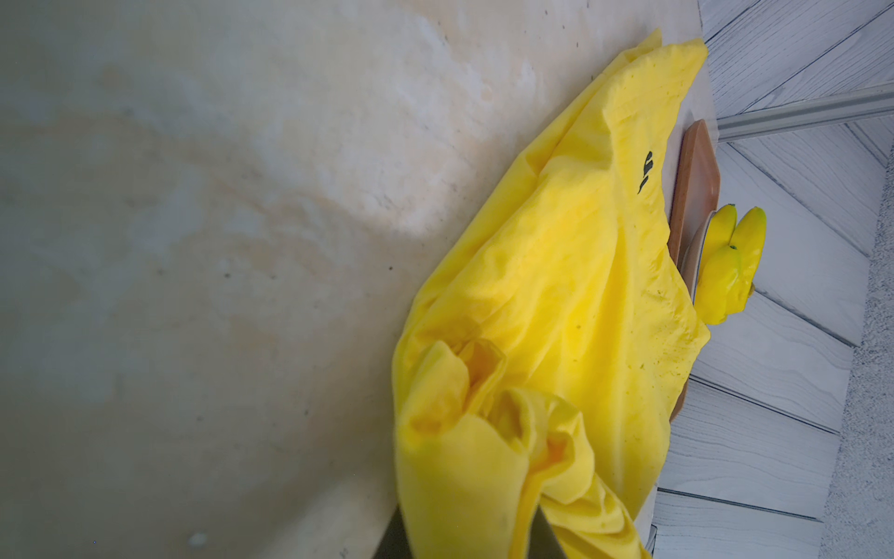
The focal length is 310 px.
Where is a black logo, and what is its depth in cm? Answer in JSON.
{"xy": [647, 166], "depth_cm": 22.8}
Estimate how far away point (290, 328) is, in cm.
8.1
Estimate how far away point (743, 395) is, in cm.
54.4
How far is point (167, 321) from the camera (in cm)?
6.4
